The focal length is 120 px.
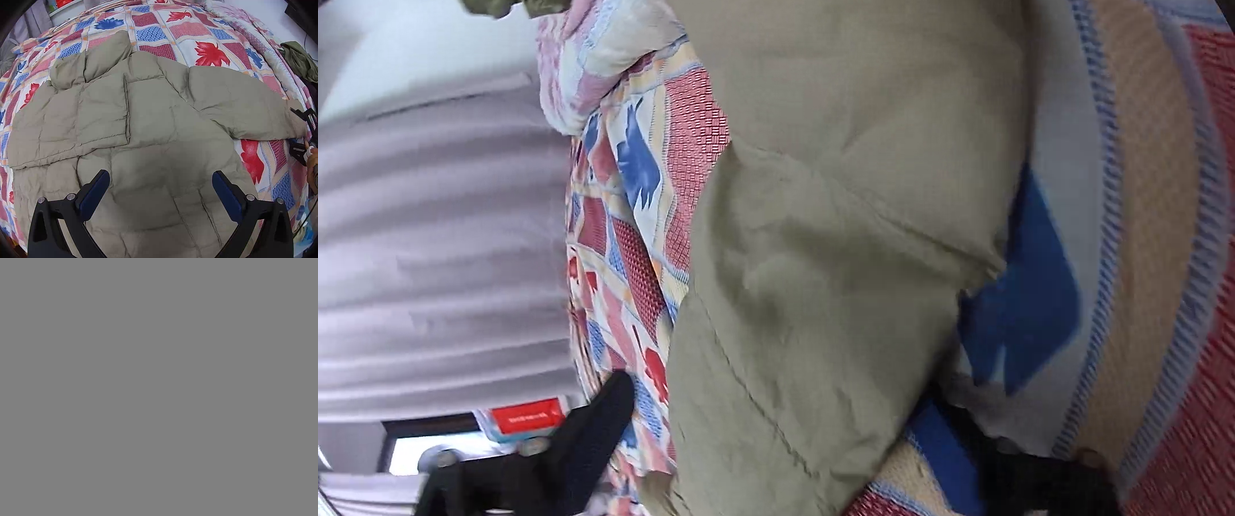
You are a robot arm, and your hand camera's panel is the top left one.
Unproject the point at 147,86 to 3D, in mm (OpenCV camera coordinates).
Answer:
(-22, -85, 202)

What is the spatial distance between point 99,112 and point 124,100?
0.046 meters

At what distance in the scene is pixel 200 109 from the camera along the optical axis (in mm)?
184

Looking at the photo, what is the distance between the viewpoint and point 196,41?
0.906ft

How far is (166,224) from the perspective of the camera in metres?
0.133

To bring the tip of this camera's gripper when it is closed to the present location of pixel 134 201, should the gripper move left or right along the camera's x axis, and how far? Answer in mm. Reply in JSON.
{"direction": "left", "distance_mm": 34}

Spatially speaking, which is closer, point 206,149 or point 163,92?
point 206,149

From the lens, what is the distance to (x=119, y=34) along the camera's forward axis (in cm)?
19.3

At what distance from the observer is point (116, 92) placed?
19.6cm

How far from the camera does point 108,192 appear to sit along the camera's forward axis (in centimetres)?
14.6

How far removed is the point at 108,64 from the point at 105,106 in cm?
10.1

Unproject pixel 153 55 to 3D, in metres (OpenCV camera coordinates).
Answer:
(-0.015, -0.179, 0.231)

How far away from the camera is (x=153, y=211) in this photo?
139 millimetres

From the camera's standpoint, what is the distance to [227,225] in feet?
0.416

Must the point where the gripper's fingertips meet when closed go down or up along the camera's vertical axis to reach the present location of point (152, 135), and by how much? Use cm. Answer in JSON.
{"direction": "up", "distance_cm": 3.5}

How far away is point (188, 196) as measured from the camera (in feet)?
0.488

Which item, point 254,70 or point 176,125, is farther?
point 254,70

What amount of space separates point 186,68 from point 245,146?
0.197 meters

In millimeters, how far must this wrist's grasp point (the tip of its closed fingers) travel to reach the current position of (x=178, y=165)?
38

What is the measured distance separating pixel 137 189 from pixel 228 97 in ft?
0.683

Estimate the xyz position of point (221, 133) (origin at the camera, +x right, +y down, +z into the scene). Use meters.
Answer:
(0.093, -0.004, 0.170)

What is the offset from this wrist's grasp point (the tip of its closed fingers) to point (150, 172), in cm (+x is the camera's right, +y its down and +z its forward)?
(-1.3, 1.3, 2.6)

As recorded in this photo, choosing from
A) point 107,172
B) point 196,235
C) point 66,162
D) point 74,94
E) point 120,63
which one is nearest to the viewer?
point 107,172

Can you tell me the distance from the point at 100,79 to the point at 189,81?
16.9 cm

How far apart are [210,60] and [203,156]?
0.249 meters

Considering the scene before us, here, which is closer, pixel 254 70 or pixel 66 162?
pixel 66 162

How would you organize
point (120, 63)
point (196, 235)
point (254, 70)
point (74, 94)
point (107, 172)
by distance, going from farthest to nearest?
point (254, 70), point (120, 63), point (74, 94), point (196, 235), point (107, 172)
